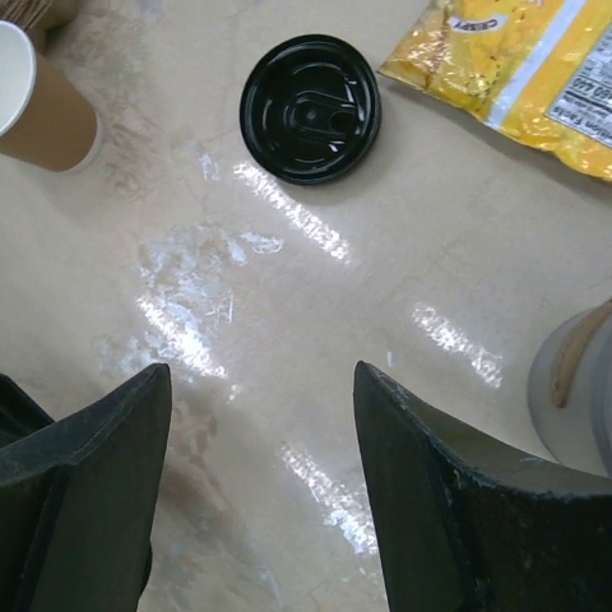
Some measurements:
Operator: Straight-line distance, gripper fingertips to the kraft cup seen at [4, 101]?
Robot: 29.9 centimeters
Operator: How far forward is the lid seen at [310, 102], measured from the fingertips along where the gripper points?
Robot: 23.6 centimeters
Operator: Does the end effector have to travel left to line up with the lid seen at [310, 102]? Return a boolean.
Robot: False
